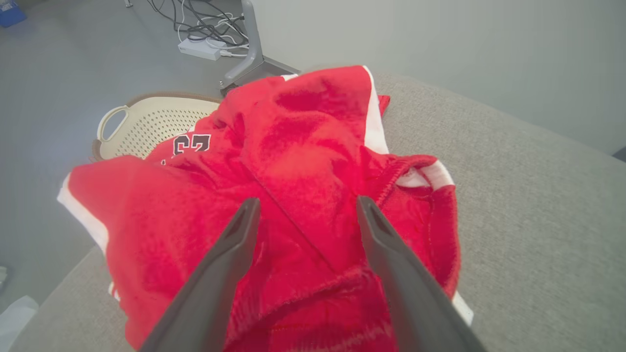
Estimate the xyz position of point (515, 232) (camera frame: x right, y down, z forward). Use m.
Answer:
(0.151, 0.046, 0.174)

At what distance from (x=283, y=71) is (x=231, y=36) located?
1.706 feet

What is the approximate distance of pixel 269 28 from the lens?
74.5cm

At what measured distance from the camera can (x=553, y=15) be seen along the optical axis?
1.133ft

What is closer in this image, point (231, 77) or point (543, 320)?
point (543, 320)

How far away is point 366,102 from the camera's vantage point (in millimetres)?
169

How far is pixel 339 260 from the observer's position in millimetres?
112

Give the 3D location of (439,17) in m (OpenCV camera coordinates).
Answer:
(0.246, -0.292, 0.448)

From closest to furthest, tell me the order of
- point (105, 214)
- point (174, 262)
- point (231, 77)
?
point (174, 262), point (105, 214), point (231, 77)

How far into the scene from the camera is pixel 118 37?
1241 mm

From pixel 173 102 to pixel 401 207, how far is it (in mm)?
742

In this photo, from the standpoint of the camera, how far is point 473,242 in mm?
170

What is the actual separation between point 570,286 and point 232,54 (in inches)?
47.35

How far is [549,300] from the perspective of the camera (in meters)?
0.14

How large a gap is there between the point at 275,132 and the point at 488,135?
226 mm

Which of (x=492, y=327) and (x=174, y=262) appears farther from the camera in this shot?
(x=492, y=327)

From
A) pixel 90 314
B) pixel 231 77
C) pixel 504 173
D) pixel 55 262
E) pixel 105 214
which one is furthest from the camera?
pixel 231 77

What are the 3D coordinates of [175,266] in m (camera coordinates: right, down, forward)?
(-0.063, 0.045, 0.114)

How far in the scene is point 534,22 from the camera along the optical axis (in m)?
0.37

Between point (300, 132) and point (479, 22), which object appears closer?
point (300, 132)

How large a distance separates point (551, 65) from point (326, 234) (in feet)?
1.75

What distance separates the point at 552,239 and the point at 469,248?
67 millimetres

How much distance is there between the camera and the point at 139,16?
4.525 ft
